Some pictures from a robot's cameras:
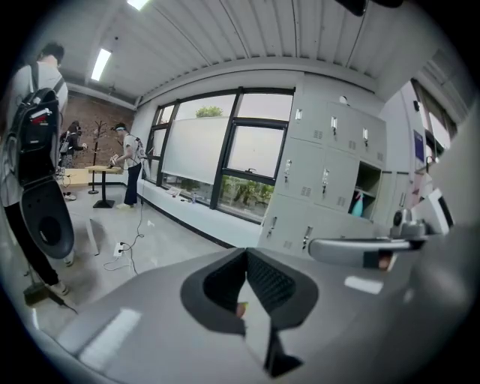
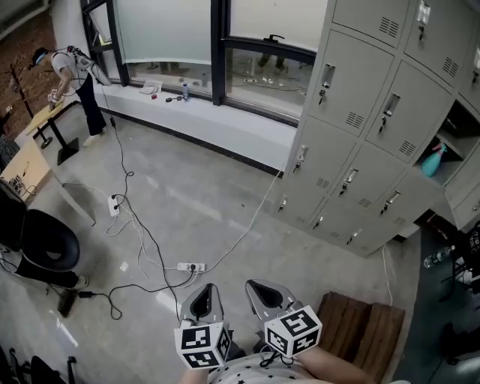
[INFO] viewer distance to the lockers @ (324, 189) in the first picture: 0.71 metres.
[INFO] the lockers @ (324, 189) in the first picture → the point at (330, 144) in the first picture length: 0.34 metres.
